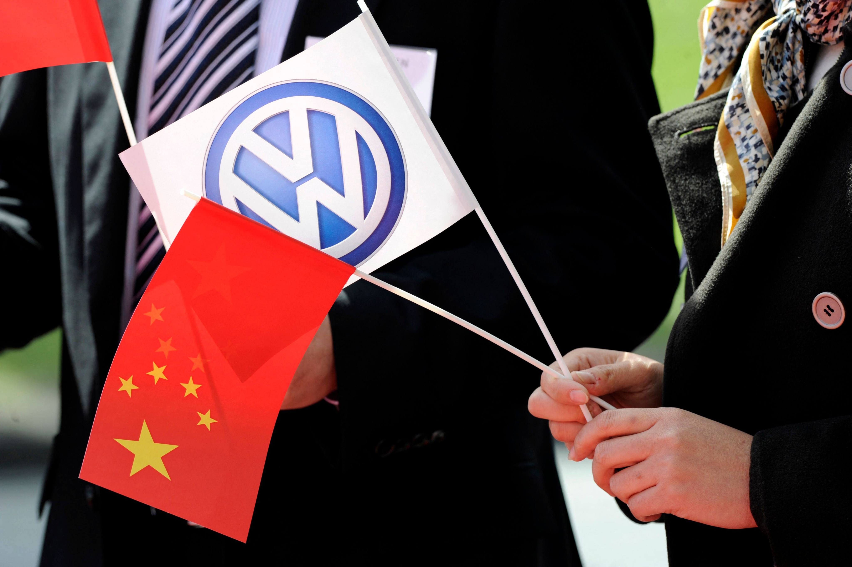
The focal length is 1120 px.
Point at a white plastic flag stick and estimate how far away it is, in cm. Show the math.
Position in the image: (460, 322)
Opposite edges: (184, 189), (613, 407)
Apparent size = sqrt((613 - 184)**2 + (407 - 189)**2) = 481 px
True size ~ 33.2 cm
Distance from the camera = focal length * true size / apparent size = 1120 * 33.2 / 481 = 77.3 cm
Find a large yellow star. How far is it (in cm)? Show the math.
Position in the image: (146, 452)
Opposite edges: (116, 439), (170, 478)
Apparent size = sqrt((170 - 116)**2 + (478 - 439)**2) = 67 px
True size ~ 4.6 cm
Distance from the camera = focal length * true size / apparent size = 1120 * 4.6 / 67 = 76.9 cm
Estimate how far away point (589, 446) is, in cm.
77.5
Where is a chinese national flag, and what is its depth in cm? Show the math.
Position in the image: (208, 367)
Opposite edges: (154, 506), (267, 229)
Apparent size = sqrt((267 - 154)**2 + (506 - 229)**2) = 299 px
True size ~ 20.6 cm
Distance from the camera = focal length * true size / apparent size = 1120 * 20.6 / 299 = 77.2 cm
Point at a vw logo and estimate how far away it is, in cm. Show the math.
Position in the image: (311, 168)
Opposite edges: (219, 125), (401, 207)
Apparent size = sqrt((401 - 219)**2 + (207 - 125)**2) = 200 px
True size ~ 14.5 cm
Distance from the camera = focal length * true size / apparent size = 1120 * 14.5 / 200 = 81.2 cm
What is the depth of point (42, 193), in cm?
113.8
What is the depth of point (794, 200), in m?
0.766
